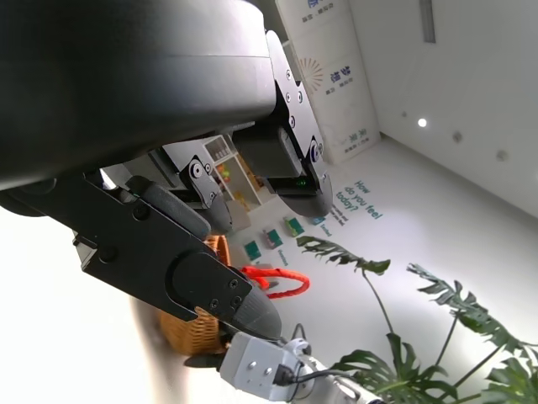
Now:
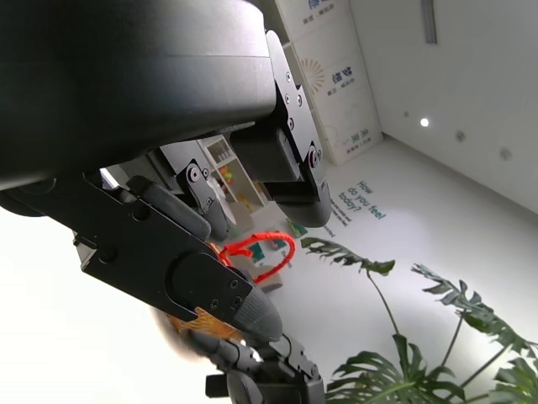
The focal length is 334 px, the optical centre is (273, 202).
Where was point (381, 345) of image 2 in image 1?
[375, 344]
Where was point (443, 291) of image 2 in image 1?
[438, 291]
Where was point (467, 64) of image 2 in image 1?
[465, 65]
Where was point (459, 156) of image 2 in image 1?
[456, 156]
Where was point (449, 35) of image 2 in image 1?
[447, 36]
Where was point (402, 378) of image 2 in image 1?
[395, 377]
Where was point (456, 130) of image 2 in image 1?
[454, 131]
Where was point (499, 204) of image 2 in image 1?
[495, 206]
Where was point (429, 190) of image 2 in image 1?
[426, 190]
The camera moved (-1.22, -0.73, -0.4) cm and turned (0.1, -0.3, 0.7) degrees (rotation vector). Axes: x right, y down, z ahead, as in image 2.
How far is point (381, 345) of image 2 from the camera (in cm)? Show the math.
Match in image 1: (375, 344)
Lens distortion: small
With the camera's turn undone = (375, 344) rotated by (-0.1, 0.3, -0.7) degrees = (379, 344)
Shift in x = 379 - 381 = -2 px, too small to triangulate
Depth ≈ 252.5 cm
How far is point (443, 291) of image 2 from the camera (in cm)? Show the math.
Match in image 1: (438, 291)
Lens distortion: small
With the camera's turn undone = (438, 291) rotated by (-0.1, 0.3, -0.7) degrees = (441, 290)
Shift in x = 441 - 443 = -2 px, too small to triangulate
Depth ≈ 200.6 cm
